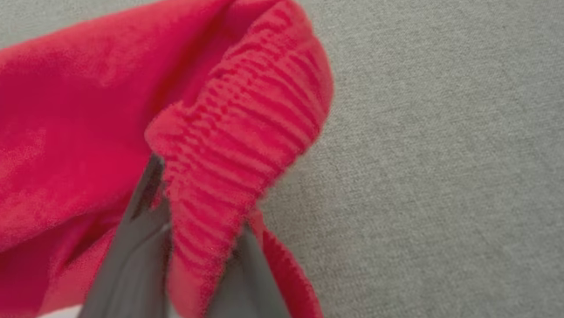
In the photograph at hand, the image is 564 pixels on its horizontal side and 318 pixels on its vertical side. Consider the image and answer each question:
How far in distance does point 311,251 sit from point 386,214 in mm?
27

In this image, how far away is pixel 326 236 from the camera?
141 mm

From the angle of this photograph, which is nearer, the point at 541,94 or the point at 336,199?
the point at 336,199

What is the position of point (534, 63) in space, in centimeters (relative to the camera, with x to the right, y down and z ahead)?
(9.9, -3.9, 18.6)

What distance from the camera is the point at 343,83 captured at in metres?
0.18

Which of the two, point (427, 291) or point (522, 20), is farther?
point (522, 20)

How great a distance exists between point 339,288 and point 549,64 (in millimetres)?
129

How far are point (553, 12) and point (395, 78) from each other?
0.09 meters

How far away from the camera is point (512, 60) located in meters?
0.19

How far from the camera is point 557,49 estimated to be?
0.628ft

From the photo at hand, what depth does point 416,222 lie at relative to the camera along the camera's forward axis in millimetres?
143

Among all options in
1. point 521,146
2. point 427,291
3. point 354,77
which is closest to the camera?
point 427,291

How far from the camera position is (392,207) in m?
0.15

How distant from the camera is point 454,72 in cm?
18.5

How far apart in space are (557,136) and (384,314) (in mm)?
89

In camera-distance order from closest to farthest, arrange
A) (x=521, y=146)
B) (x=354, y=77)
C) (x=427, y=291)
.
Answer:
(x=427, y=291) → (x=521, y=146) → (x=354, y=77)

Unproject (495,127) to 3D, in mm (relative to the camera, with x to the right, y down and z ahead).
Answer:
(74, -12, 166)

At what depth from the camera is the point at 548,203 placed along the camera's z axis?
0.477 ft

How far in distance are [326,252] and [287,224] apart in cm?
1.5

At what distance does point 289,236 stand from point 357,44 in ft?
0.33

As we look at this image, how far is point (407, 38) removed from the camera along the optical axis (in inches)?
7.92

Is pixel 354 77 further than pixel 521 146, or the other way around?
pixel 354 77

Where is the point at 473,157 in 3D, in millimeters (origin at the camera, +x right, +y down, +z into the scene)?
(63, -1, 157)
